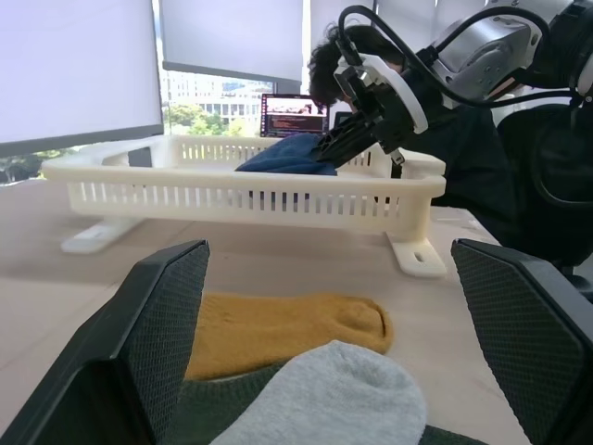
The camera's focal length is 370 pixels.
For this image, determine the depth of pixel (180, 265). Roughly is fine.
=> About 8 cm.
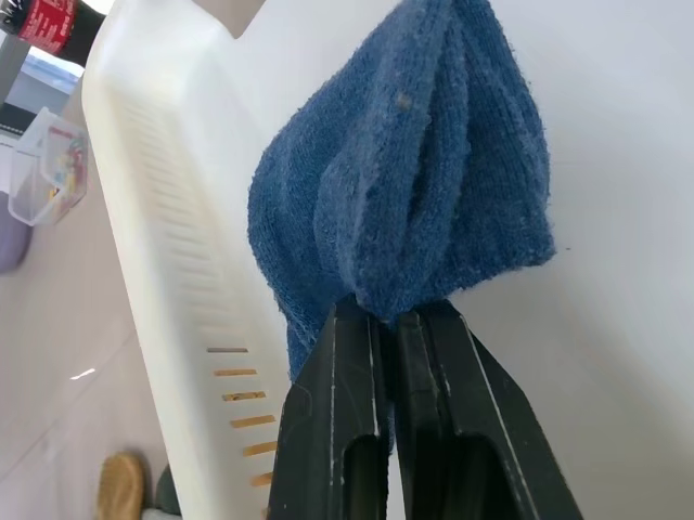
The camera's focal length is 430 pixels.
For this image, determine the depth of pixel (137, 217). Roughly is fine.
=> About 20 cm.
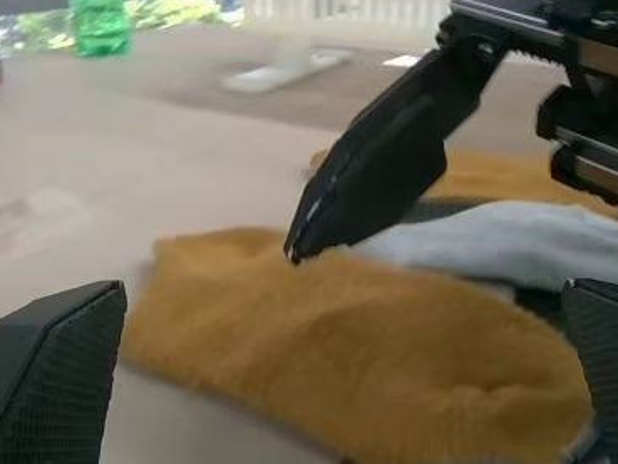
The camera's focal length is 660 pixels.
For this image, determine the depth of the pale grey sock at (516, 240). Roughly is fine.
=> About 26 cm.
